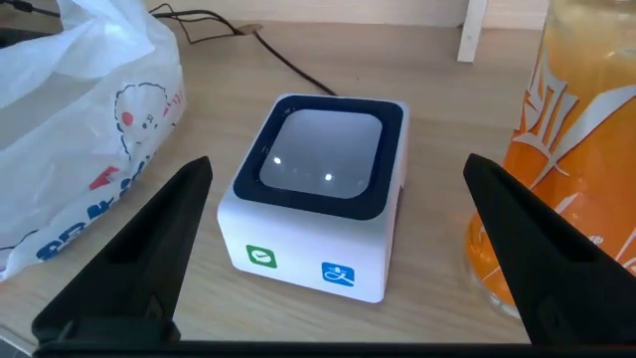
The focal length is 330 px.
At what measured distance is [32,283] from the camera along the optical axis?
8.51 inches

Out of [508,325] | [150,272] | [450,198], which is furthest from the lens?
[450,198]

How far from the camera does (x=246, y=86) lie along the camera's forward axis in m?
0.387

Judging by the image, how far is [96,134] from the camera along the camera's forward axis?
22.5 cm

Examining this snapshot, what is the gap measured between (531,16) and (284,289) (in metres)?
0.426

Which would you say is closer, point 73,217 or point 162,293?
point 162,293

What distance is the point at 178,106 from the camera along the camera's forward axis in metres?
0.316

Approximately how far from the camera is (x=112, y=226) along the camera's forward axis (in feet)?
0.808

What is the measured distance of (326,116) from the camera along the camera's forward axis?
214mm

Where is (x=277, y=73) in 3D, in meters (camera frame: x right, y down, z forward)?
(-0.050, -0.132, 0.405)

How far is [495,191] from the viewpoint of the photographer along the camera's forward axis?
0.101 meters

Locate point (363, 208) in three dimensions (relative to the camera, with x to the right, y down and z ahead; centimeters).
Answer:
(2.3, 1.5, 16.6)

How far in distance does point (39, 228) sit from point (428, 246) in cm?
24.3

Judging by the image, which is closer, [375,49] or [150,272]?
[150,272]

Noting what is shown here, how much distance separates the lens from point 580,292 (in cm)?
6.8

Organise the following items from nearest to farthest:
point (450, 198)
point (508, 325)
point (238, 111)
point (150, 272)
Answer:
point (150, 272), point (508, 325), point (450, 198), point (238, 111)

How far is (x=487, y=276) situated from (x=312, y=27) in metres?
0.429

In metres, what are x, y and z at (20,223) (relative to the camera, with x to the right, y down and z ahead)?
(-0.179, 0.026, 0.194)

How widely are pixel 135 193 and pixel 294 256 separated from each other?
0.170 meters

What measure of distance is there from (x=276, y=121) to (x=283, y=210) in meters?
0.072

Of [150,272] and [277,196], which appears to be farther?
[277,196]

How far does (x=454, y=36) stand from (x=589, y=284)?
15.85 inches

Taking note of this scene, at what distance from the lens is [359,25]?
45.7 cm
